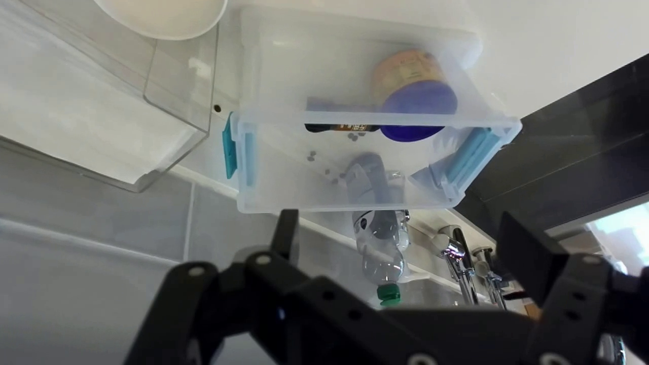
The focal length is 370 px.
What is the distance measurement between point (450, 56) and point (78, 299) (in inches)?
17.35

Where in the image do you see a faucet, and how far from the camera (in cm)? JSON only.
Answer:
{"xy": [456, 253], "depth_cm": 81.1}

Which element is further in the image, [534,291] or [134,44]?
[134,44]

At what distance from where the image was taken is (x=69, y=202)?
32.5cm

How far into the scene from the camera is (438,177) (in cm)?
49.3

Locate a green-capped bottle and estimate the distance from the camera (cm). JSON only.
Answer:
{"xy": [389, 291], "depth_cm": 52.3}

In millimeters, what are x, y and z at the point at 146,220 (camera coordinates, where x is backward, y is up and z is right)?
(-371, -36, -179)

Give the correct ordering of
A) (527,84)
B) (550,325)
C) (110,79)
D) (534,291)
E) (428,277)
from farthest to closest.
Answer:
1. (428,277)
2. (527,84)
3. (110,79)
4. (534,291)
5. (550,325)

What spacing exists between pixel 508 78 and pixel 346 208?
274mm

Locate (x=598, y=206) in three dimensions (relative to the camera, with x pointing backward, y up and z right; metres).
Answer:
(-0.921, -0.054, 0.672)

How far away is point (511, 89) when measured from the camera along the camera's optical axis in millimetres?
505

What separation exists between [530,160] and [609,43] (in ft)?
1.89

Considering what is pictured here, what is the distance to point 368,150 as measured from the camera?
58.7 centimetres

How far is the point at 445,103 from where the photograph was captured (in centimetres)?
36.8

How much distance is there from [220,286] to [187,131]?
0.22 meters

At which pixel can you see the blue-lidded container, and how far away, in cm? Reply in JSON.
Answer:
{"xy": [418, 101], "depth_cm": 36.9}

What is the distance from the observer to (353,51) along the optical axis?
43.0 cm

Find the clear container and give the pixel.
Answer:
[284,173]

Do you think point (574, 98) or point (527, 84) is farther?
point (574, 98)

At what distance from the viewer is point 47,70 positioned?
250mm

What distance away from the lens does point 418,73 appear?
39.3 centimetres
